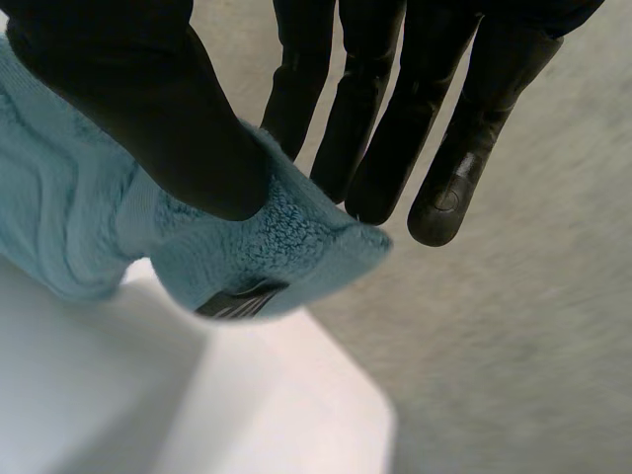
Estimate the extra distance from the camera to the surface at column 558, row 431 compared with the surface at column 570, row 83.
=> approximately 103 millimetres
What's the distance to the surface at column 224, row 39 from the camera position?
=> approximately 744 millimetres
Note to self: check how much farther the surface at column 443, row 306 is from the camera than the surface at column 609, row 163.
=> approximately 119 millimetres
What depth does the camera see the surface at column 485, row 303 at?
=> approximately 694 millimetres
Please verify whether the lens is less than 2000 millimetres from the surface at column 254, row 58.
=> yes
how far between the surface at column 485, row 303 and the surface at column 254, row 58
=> approximately 622 millimetres
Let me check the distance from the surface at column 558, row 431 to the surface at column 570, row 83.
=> approximately 599 millimetres
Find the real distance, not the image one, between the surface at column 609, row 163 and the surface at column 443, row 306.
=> approximately 349 millimetres
